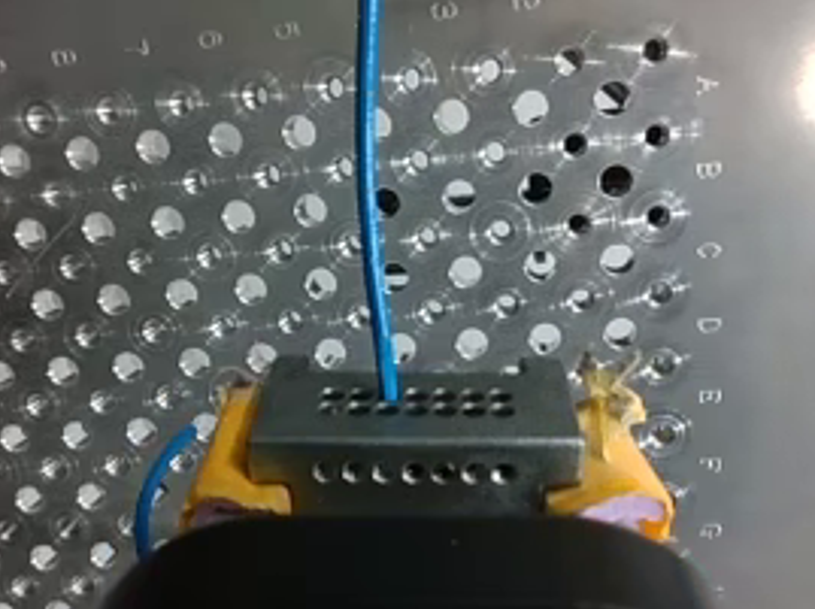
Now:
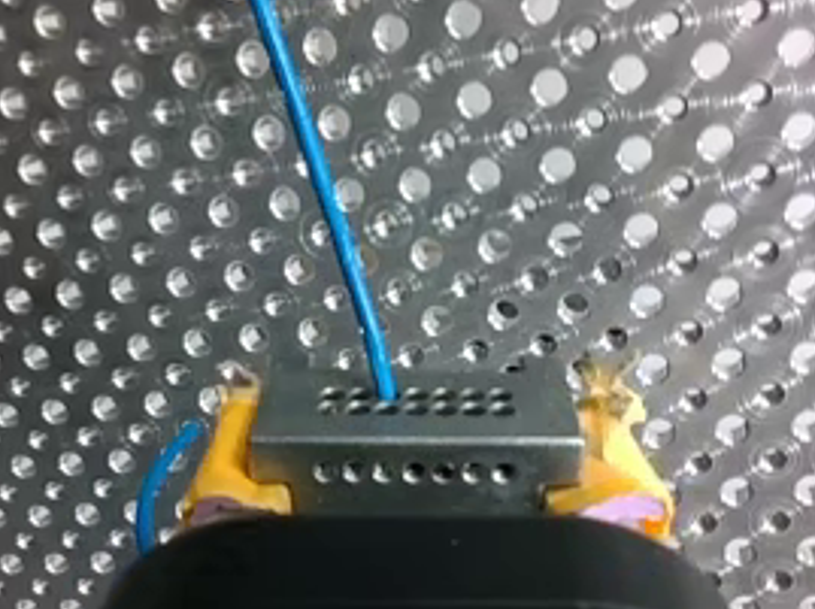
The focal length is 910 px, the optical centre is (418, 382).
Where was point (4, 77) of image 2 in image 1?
out of view
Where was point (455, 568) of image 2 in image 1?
on the gripper
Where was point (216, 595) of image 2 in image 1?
on the gripper
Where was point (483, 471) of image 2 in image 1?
moved
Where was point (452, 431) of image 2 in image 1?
moved
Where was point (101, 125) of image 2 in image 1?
out of view
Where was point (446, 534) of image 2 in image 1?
on the gripper
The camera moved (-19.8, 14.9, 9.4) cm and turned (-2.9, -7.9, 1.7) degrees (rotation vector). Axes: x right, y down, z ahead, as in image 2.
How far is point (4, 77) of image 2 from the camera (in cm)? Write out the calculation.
Match in image 1: out of view, so can't triangulate
Estimated depth ≈ 26.9 cm
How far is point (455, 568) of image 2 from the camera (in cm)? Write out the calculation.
Match in image 1: it moves with the camera, so can't triangulate
Estimated depth ≈ 8.5 cm
